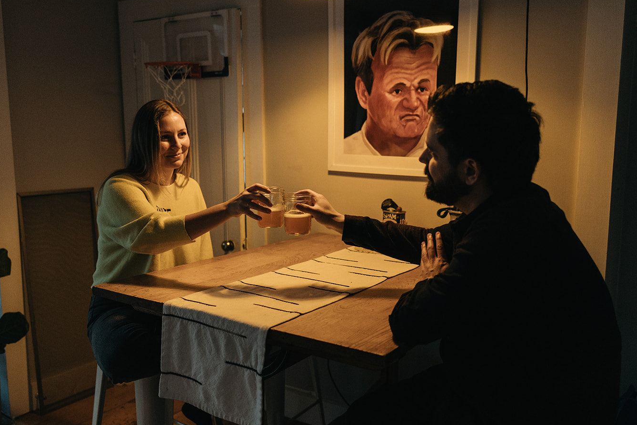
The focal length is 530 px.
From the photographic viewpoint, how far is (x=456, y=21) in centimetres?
222

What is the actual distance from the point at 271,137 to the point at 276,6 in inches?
25.6

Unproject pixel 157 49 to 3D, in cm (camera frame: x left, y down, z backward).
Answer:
(92, -94, -310)

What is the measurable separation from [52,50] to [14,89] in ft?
1.04

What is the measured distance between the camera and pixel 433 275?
1483 mm

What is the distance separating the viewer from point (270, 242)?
2.87 m

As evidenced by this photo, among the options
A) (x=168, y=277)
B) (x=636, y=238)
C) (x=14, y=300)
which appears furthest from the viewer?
(x=14, y=300)

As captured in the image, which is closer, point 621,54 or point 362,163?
point 621,54

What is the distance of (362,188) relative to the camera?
8.40 ft

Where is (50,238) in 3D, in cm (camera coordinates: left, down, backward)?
(149, 14, -296)

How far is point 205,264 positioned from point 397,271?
2.37 ft

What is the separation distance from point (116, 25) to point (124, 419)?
227 cm

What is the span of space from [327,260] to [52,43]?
206 cm

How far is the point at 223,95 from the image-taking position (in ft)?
9.48

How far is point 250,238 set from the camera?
2.89 meters

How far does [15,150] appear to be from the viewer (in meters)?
2.79

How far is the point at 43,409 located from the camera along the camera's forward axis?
2.85 m

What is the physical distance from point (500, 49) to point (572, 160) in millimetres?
531

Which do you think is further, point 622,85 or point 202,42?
point 202,42

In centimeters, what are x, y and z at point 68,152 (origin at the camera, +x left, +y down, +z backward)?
(142, -34, -305)

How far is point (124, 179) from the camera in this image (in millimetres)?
2042

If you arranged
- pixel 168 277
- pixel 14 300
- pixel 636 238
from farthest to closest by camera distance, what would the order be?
pixel 14 300, pixel 636 238, pixel 168 277
